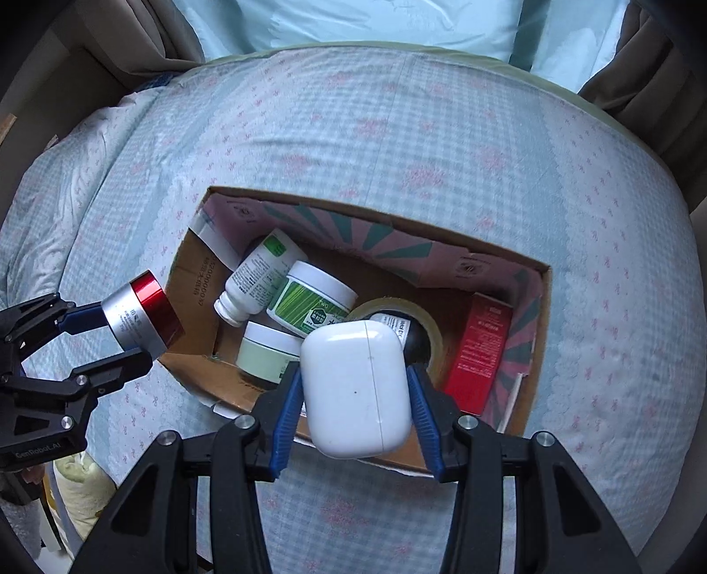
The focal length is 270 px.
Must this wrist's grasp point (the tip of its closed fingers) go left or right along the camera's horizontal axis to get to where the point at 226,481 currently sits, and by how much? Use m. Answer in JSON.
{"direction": "left", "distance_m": 0.033}

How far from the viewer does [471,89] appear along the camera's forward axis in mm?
321

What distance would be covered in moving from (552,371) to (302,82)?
58.5cm

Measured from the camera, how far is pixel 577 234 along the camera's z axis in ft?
0.842

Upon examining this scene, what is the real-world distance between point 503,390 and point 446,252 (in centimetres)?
12.2

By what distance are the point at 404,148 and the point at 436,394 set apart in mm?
320

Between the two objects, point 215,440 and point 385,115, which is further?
point 385,115

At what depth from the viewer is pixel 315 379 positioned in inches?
4.16

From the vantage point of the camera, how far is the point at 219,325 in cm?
29.1

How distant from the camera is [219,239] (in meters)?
0.251

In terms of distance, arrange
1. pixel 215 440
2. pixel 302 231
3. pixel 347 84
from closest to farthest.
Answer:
pixel 215 440 < pixel 302 231 < pixel 347 84

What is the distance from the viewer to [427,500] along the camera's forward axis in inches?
8.99

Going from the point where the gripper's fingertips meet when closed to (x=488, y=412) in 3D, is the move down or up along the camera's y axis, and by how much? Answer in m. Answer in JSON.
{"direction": "down", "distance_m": 0.059}

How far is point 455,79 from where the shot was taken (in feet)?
1.079

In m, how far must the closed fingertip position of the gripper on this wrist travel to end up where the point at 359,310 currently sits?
0.115

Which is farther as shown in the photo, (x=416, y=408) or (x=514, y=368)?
(x=514, y=368)

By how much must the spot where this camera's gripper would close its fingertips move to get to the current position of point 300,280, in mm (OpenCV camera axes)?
(-46, -55, 98)

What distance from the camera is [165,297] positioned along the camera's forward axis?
5.56 inches

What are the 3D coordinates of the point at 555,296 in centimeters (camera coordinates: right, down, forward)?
(23.2, -0.8, 25.1)

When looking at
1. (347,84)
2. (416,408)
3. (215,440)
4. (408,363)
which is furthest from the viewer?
(347,84)

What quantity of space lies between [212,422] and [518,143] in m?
0.557

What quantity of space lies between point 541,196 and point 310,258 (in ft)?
0.996

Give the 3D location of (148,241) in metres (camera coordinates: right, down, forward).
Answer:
(-0.335, -0.100, 0.343)

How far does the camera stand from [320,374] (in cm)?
10.6

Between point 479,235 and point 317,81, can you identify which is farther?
point 317,81

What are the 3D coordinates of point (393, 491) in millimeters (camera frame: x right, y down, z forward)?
(41, 200, 236)

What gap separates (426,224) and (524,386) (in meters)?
0.138
